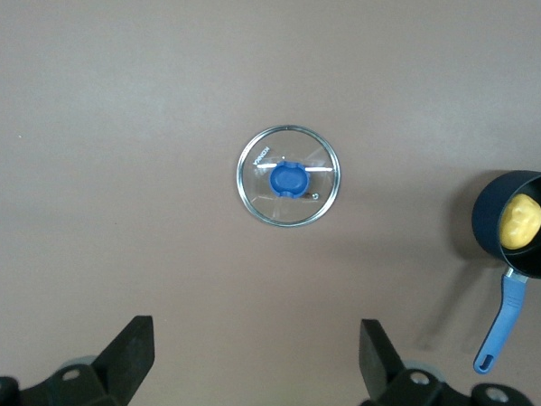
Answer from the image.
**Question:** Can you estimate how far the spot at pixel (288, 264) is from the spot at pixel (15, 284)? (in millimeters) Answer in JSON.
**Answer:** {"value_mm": 491}

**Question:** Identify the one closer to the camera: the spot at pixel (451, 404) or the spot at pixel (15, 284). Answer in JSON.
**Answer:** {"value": "spot at pixel (451, 404)"}

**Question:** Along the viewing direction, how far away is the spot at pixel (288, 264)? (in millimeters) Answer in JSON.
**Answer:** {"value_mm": 622}

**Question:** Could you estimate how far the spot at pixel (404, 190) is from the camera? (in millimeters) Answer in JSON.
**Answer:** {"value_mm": 597}

